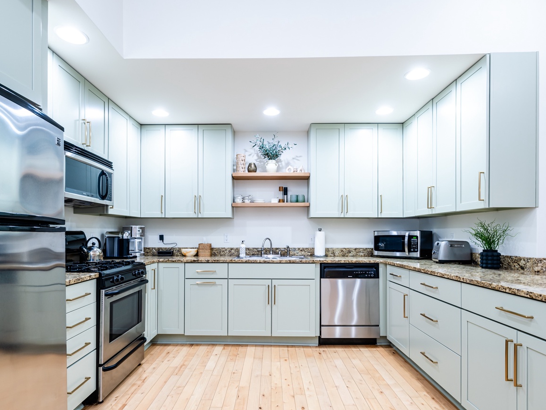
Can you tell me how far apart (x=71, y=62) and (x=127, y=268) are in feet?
5.18

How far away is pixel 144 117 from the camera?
361cm

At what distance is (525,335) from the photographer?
157 centimetres

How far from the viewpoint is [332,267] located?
3.43m

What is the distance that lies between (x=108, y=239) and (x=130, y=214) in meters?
0.34

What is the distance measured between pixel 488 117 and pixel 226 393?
2663 mm

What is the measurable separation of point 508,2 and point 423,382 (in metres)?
2.80

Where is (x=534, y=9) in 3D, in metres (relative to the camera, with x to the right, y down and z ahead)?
(1.76, -1.31, 2.43)

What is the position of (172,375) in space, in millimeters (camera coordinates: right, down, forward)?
(-825, 1399, 2609)

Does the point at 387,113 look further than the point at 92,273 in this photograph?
Yes

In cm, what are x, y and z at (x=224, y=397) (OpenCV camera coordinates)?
(-35, 137, 228)

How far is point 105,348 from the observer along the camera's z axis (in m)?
2.19

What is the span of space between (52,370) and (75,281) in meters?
0.58

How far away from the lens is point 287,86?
2838mm

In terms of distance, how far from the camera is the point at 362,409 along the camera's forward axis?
2.16m

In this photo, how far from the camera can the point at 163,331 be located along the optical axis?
3331mm

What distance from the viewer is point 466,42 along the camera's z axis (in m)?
2.39

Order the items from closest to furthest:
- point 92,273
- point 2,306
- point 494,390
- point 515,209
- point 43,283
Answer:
point 2,306, point 43,283, point 494,390, point 92,273, point 515,209

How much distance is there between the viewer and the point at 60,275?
146 centimetres

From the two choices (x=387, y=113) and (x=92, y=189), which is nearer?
(x=92, y=189)

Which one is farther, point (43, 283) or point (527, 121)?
point (527, 121)

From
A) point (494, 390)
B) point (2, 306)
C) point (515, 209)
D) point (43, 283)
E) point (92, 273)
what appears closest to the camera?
point (2, 306)

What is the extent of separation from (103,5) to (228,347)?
9.96ft
